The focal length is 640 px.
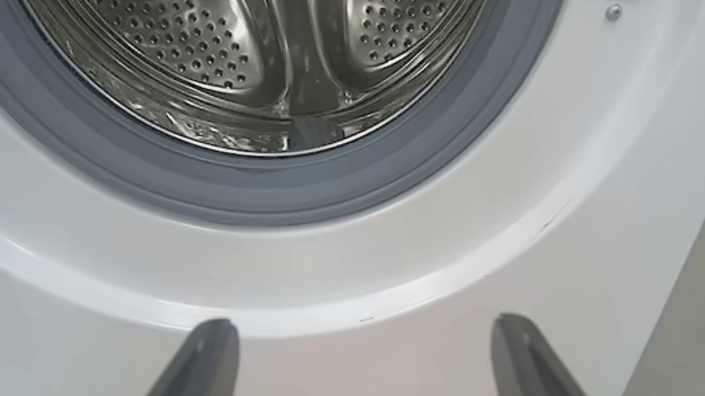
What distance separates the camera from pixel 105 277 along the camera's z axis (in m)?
0.438

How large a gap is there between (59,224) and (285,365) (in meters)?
0.186

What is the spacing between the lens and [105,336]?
0.434m

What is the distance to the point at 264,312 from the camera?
45.0 cm

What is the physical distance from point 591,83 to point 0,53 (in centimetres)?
33.6

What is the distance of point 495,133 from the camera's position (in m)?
0.398

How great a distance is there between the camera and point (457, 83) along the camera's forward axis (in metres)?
0.402

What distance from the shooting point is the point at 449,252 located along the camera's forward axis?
43.0cm

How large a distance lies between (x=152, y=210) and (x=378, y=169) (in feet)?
0.494

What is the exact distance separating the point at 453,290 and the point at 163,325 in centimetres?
20.2

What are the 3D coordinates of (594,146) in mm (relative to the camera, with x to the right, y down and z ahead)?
(149, -32, 396)

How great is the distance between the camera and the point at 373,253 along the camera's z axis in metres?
0.435

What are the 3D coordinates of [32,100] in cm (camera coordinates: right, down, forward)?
(-18.7, -5.7, 37.9)

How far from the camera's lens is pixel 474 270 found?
0.428 metres

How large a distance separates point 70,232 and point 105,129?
78 mm

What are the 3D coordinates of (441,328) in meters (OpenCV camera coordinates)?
(0.063, 0.093, 0.444)

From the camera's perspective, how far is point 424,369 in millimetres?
460

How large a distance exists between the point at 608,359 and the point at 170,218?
12.55 inches
